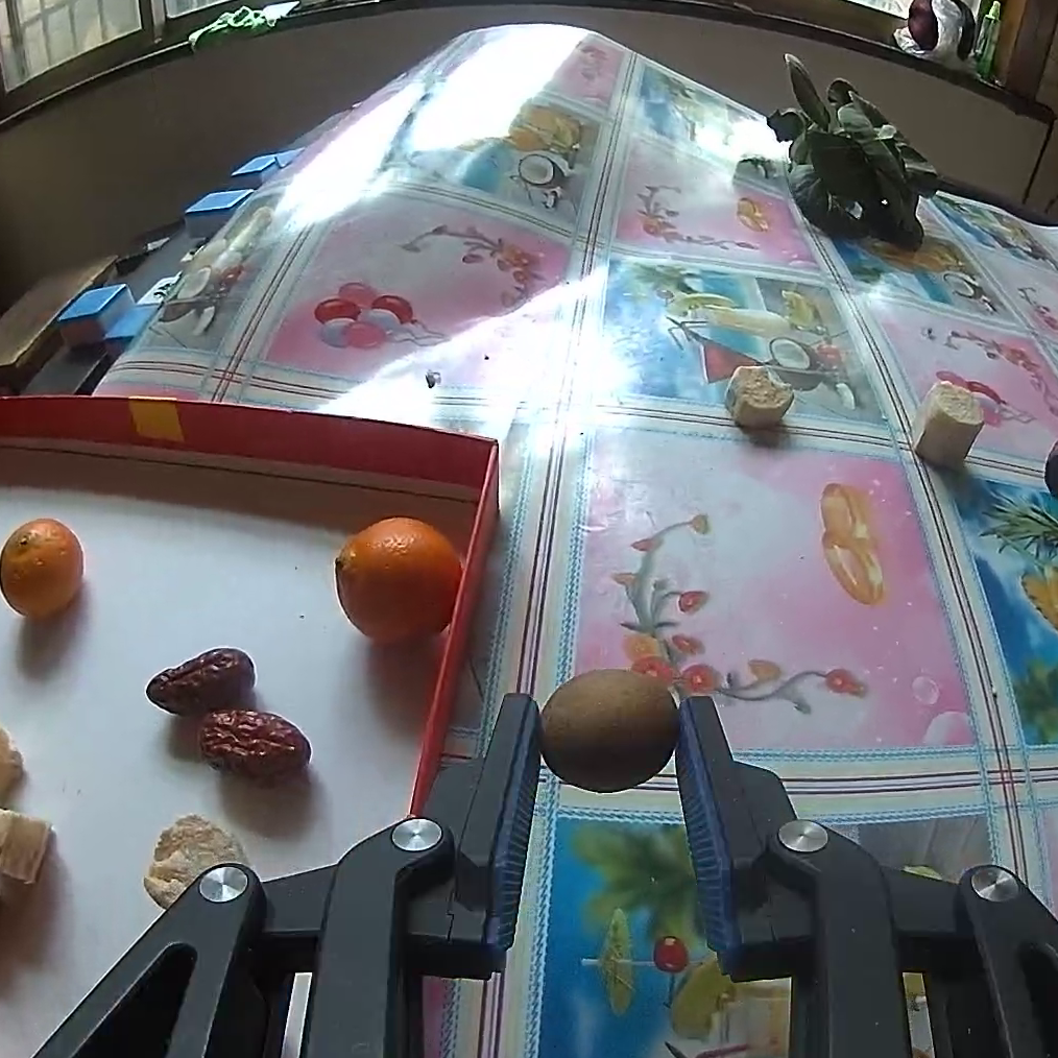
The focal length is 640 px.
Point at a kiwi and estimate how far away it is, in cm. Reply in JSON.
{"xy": [609, 731], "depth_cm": 11.1}
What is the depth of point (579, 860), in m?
0.150
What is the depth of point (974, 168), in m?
1.050
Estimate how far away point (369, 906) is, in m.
0.065
